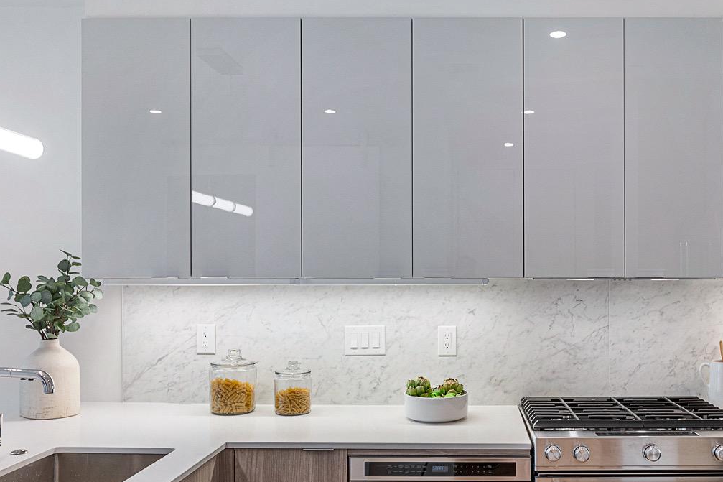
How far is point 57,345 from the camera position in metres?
2.91

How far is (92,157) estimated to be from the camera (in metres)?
2.95

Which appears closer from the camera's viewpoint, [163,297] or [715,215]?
[715,215]

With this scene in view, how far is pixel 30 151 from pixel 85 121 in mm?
709

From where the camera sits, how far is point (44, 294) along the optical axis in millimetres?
2837

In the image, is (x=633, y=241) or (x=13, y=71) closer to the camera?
(x=633, y=241)

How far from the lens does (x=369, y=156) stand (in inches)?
110

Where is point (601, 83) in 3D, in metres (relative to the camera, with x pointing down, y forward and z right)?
(-0.56, 2.72, 0.87)

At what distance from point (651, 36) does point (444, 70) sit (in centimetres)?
75

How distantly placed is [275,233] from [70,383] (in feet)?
2.99

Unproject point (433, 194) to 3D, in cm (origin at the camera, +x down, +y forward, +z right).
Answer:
(-16, 277, 27)

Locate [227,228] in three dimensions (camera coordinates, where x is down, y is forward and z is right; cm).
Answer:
(-4, 287, -47)

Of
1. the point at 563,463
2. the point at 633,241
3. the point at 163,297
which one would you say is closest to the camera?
the point at 563,463

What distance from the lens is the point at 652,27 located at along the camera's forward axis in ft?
8.90

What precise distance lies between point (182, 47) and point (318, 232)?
83 centimetres

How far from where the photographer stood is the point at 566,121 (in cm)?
273

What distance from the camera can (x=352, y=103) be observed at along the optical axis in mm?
2830

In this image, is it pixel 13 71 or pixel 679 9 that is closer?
pixel 679 9

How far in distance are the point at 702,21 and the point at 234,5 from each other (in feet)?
5.57

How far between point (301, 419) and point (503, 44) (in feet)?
5.04

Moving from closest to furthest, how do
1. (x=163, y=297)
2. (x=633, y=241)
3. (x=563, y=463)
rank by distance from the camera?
(x=563, y=463) → (x=633, y=241) → (x=163, y=297)

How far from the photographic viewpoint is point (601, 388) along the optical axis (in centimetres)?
296

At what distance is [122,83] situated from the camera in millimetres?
2957
